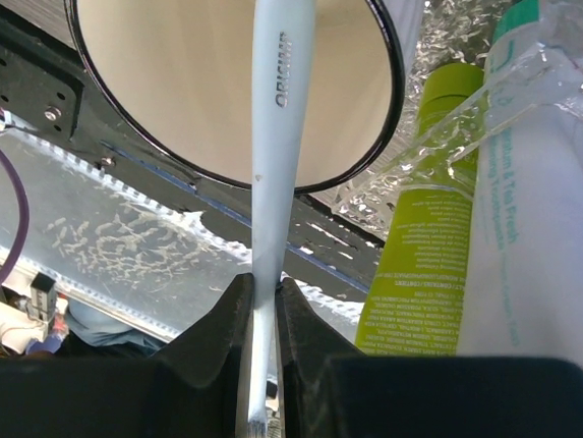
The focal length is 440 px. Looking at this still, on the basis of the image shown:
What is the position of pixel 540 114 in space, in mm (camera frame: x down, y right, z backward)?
(-27, 65, -117)

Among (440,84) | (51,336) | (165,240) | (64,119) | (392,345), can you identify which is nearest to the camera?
(392,345)

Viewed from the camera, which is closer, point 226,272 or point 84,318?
point 226,272

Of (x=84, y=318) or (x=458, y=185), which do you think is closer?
(x=458, y=185)

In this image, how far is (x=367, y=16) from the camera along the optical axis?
8.8 centimetres

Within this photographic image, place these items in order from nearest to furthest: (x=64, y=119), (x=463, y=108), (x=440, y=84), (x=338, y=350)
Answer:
(x=338, y=350), (x=463, y=108), (x=440, y=84), (x=64, y=119)

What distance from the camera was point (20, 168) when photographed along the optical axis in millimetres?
399

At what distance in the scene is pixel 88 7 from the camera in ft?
0.348

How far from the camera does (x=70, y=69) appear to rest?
0.896 feet

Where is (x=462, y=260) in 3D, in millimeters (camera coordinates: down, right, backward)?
(13, 53, -138)

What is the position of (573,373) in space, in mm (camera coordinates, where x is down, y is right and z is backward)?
(12, 21, -34)

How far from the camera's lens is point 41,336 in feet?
2.876

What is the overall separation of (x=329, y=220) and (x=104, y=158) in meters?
0.180

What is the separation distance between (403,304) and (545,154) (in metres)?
0.059

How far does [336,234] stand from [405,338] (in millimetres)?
207

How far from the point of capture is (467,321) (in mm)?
117

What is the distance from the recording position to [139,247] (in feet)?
1.524

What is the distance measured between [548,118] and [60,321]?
1.101 m

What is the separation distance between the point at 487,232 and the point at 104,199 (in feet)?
1.191

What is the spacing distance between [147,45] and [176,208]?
0.857 ft

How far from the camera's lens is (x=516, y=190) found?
4.39 inches

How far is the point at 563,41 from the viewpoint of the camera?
0.100 metres

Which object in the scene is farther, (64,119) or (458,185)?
(64,119)
